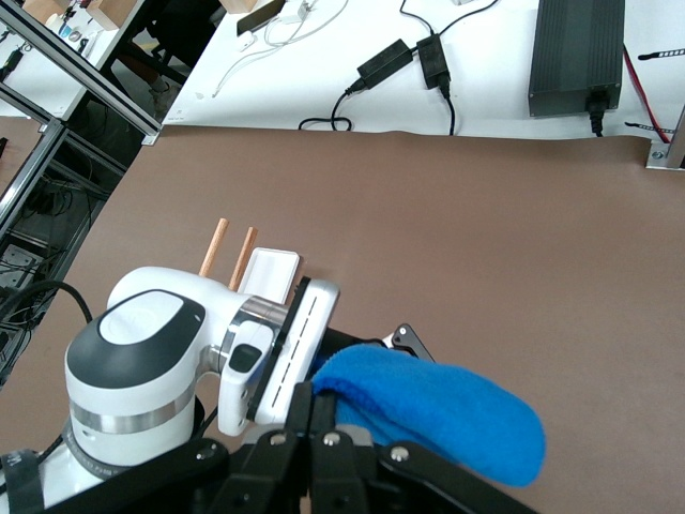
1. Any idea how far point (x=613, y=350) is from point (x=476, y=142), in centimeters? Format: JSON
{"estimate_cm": 38}
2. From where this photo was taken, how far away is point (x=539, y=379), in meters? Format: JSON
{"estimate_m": 0.52}
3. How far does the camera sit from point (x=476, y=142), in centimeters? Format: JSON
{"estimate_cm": 70}
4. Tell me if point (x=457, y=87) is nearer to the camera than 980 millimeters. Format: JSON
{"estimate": true}
